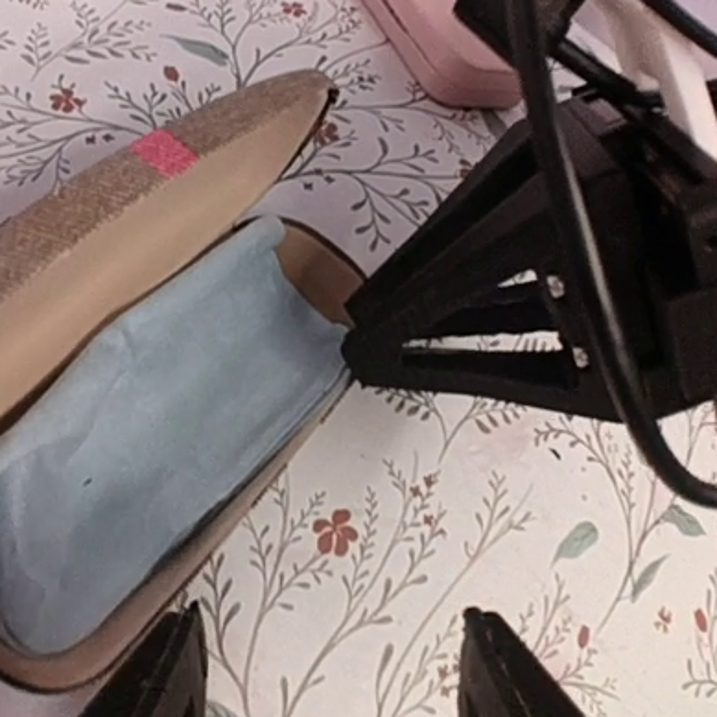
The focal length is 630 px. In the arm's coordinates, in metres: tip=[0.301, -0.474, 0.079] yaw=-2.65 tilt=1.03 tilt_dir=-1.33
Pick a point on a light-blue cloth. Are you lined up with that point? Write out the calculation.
Light-blue cloth: pixel (190, 391)
Spot straight below the gripper: (230, 647)
Offset right in the image ≈ -0.016 m
Offset up in the image ≈ 0.069 m
Image right, in the arm's axes = (cos(yaw), sin(yaw)) = (cos(-2.65), sin(-2.65)) = (-0.882, -0.472)
Image up, in the arm's axes = (-sin(yaw), cos(yaw)) = (0.472, -0.882)
Move = offset right · image right + offset up · image up = -0.016 · (-0.882, -0.472) + 0.069 · (0.472, -0.882) = (0.047, -0.053) m
Goal = tip + move = (0.301, -0.474) + (0.047, -0.053) = (0.348, -0.527) m
Length of the move = √(0.047² + (-0.053)²) = 0.071 m
Lined up (within 0.02 m)? 0.071 ≥ 0.02, so no
